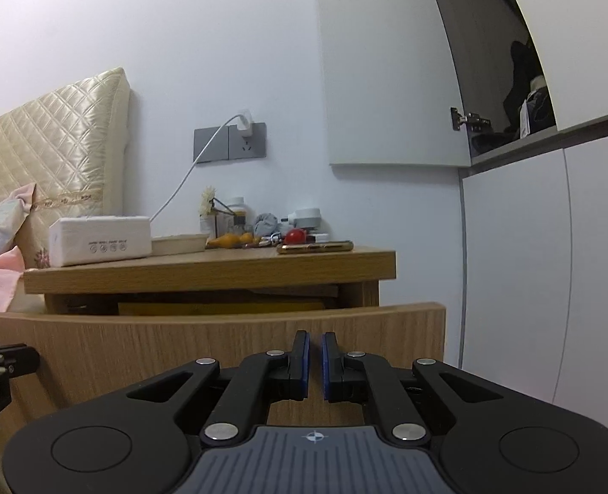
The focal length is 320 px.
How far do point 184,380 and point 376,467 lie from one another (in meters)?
0.059

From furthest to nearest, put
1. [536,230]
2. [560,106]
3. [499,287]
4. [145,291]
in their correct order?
1. [499,287]
2. [536,230]
3. [560,106]
4. [145,291]

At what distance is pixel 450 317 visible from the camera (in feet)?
2.356

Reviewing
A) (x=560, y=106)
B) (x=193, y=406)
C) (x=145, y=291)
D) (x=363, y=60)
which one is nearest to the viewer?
(x=193, y=406)

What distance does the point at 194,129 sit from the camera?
27.10 inches

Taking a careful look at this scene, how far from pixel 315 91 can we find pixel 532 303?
0.644m

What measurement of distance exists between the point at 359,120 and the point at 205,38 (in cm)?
46.3

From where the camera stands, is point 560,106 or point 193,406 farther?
point 560,106

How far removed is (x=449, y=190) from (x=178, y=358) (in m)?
0.720

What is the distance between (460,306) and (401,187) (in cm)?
32.9

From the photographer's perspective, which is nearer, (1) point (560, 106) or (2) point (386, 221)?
(1) point (560, 106)

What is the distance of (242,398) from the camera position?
69 mm

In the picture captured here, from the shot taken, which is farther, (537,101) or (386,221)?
(386,221)

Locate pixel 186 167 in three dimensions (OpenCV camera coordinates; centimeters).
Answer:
(-27.2, -18.7, 69.2)

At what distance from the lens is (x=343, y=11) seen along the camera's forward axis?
0.658 m

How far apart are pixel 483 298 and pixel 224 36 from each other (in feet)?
2.948

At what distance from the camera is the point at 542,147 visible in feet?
1.390

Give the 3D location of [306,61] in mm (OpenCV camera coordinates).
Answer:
(2, -455, 687)

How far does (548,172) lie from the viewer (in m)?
0.387

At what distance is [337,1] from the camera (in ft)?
2.152

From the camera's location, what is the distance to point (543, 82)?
0.499 m

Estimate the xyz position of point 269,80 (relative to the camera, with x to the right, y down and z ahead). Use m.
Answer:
(-0.084, -0.400, 0.688)

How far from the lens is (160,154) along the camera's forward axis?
2.259 ft
